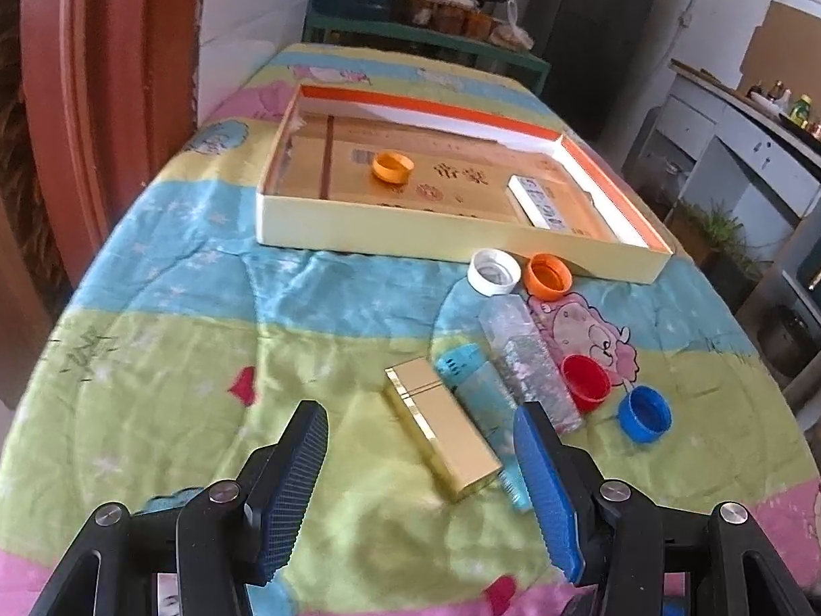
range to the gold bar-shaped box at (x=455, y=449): 6.0 in
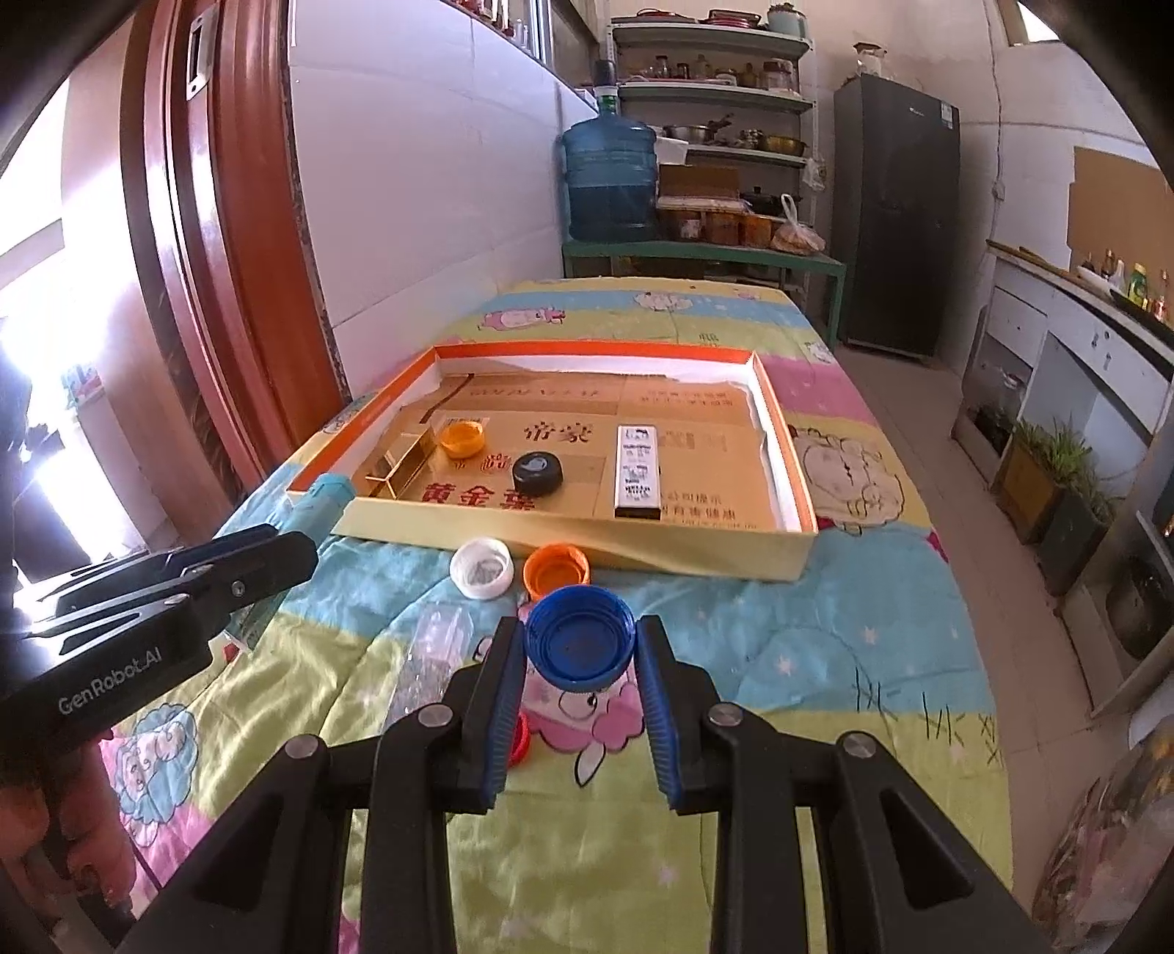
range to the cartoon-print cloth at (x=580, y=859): 4.8 in
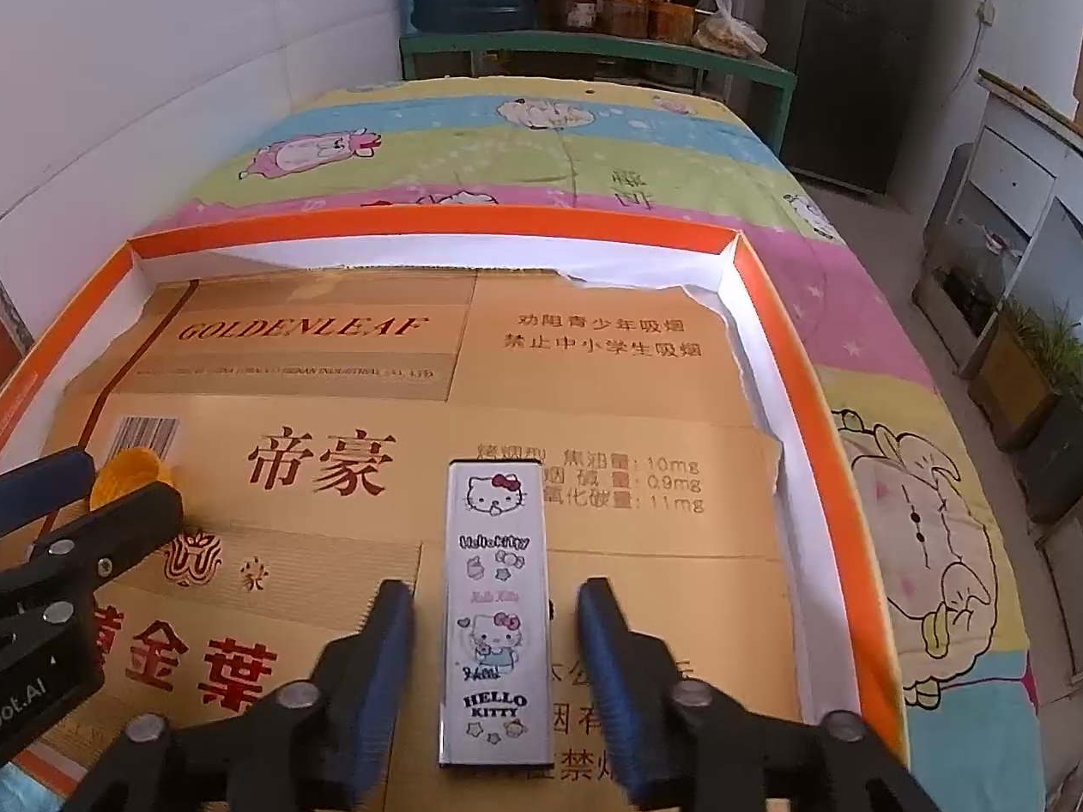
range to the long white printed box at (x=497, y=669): 4.4 in
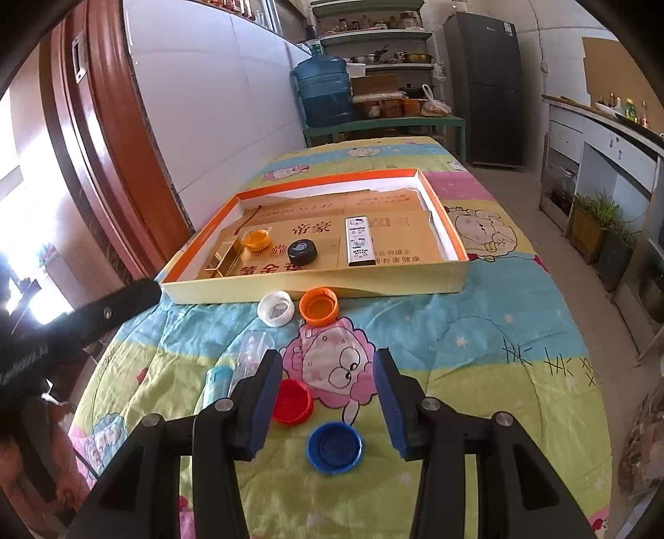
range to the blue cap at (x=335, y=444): 5.1 in
